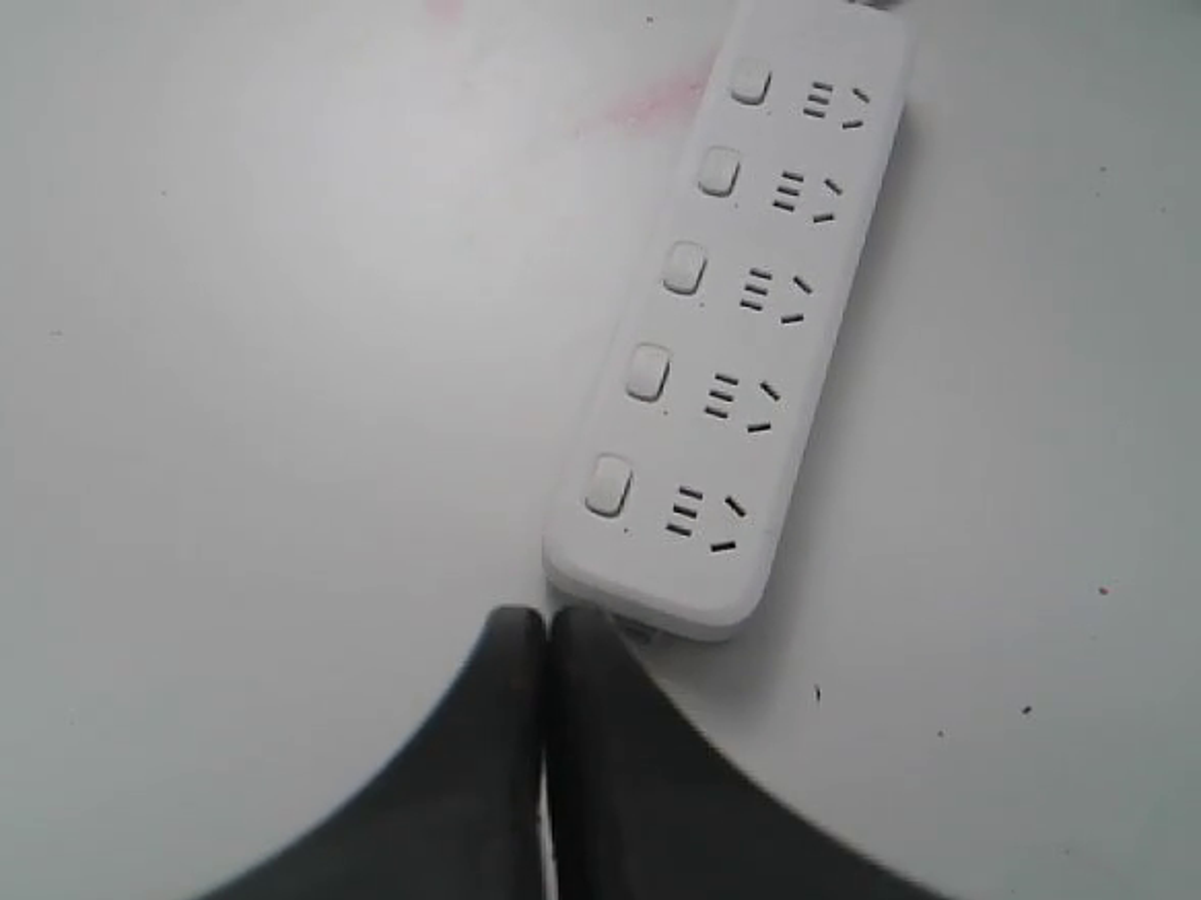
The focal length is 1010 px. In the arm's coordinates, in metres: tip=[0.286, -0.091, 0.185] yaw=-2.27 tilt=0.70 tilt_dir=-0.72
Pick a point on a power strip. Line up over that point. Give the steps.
Power strip: at (676, 485)
Spot straight below the gripper: (529, 775)
Offset right in the picture ≈ 0.045 m
Offset up in the picture ≈ 0.086 m
Picture right, in the arm's axes = (cos(yaw), sin(yaw)) = (cos(-2.27), sin(-2.27)) = (-0.644, -0.765)
Picture up, in the arm's axes = (-sin(yaw), cos(yaw)) = (0.765, -0.644)
Move = offset right * picture right + offset up * picture up = 0.045 * (-0.644, -0.765) + 0.086 * (0.765, -0.644) = (0.037, -0.090) m
Goal = tip + move = (0.286, -0.091) + (0.037, -0.090) = (0.323, -0.181) m
Length of the move = sqrt(0.037^2 + (-0.090)^2) = 0.097 m
Lined up to begin with (within 0.02 m)? 0.097 >= 0.02, so no
